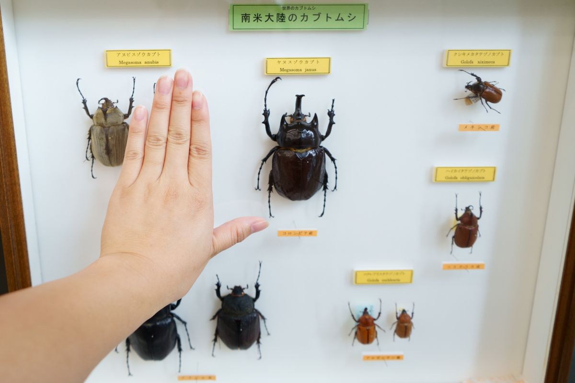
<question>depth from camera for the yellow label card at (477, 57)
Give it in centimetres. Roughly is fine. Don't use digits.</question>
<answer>Forty-one centimetres.</answer>
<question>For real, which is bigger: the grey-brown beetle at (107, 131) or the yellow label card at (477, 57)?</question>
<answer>The grey-brown beetle.</answer>
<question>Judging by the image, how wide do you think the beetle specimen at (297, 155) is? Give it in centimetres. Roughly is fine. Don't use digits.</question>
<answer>Seven centimetres.</answer>
